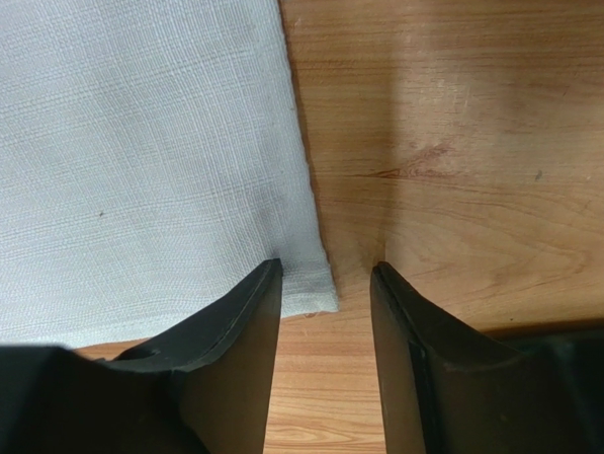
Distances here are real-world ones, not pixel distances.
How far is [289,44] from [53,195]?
9.1 cm

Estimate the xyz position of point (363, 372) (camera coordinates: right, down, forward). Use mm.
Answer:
(25, 58, 175)

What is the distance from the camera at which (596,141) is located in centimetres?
12.2

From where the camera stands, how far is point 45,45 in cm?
12.2

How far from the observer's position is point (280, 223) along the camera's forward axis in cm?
14.4

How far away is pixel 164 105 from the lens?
0.420ft

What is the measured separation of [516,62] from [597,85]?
0.96 inches

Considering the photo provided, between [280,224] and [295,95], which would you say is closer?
[295,95]

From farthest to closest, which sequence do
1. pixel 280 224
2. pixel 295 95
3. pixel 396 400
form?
pixel 280 224
pixel 295 95
pixel 396 400

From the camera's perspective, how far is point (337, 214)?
14.1 centimetres

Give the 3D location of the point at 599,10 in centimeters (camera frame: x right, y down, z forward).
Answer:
(7.7, -5.6, 10.6)

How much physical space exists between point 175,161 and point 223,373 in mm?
81

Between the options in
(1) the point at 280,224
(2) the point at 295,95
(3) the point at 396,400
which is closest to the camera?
(3) the point at 396,400

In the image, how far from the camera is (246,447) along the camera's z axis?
0.093m

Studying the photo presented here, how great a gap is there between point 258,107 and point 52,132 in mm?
64

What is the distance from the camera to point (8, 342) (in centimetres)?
18.6

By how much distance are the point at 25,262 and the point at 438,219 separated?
145 millimetres

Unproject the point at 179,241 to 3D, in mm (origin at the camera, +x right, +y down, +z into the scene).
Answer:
(-41, 5, 151)

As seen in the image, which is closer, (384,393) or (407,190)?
(384,393)

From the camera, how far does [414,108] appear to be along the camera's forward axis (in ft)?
0.402

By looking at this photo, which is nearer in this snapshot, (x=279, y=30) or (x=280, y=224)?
(x=279, y=30)

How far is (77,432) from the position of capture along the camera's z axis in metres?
0.039

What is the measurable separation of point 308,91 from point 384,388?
0.084m
